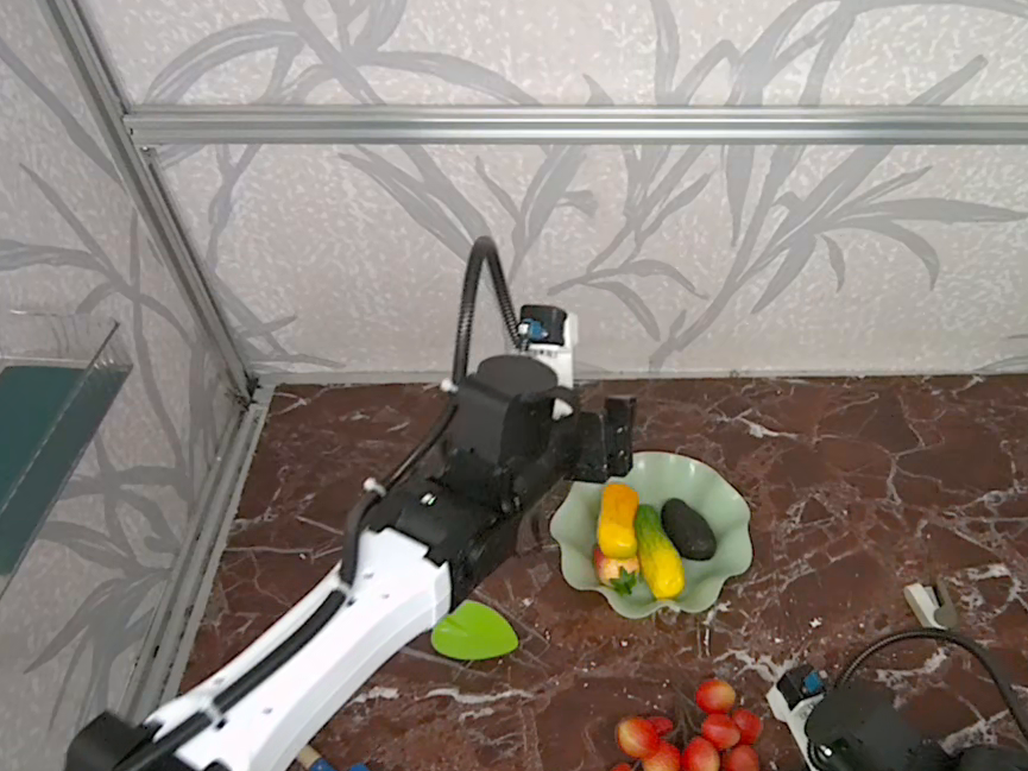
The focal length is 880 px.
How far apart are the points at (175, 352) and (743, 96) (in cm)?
76.8
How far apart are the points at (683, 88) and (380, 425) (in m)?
0.586
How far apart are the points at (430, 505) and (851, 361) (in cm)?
84.5
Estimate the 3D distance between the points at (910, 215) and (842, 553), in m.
0.429
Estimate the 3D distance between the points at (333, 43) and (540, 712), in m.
0.733
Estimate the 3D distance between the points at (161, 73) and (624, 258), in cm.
55.6
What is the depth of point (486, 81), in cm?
94.5
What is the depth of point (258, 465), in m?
1.144
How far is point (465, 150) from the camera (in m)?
1.011
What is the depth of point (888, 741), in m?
0.644
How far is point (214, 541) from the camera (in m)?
1.092
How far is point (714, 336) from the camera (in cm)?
122.6
